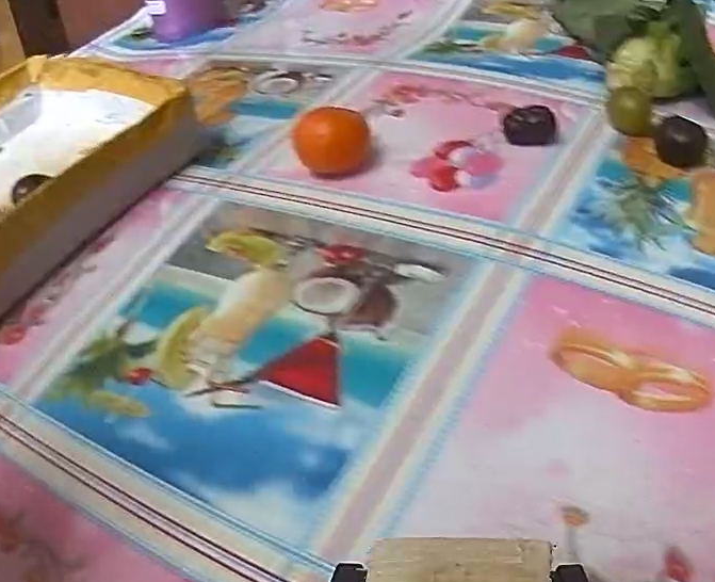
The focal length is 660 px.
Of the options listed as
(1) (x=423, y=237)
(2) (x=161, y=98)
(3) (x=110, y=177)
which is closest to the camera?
(1) (x=423, y=237)

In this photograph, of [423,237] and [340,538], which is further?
[423,237]

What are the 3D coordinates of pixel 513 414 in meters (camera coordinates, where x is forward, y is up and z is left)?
(0.188, -0.036, -0.046)

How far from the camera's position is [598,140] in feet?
0.99

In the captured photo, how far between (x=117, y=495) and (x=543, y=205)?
0.641ft

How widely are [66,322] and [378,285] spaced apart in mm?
130

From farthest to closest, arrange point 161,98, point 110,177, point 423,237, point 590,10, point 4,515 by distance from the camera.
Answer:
point 590,10 → point 161,98 → point 110,177 → point 423,237 → point 4,515

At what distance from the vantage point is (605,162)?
0.29m

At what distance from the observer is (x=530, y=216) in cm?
25.8

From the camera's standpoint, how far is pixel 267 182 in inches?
11.91

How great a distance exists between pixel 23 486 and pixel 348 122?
19.6 cm

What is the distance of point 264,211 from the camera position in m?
0.28

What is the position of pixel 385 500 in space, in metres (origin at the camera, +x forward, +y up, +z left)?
(0.173, -0.057, -0.007)

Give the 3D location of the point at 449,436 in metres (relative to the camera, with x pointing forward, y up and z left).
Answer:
(0.186, -0.042, -0.026)

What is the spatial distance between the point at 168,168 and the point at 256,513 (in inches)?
7.77

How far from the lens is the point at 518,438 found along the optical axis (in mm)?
181

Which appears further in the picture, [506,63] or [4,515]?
[506,63]

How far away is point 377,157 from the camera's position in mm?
307

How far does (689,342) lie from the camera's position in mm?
199

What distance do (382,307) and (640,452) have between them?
10.1 centimetres

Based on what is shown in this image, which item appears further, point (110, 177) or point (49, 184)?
point (110, 177)

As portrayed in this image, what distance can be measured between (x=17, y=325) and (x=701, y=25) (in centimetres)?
36.0

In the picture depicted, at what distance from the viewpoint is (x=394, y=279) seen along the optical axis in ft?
0.78
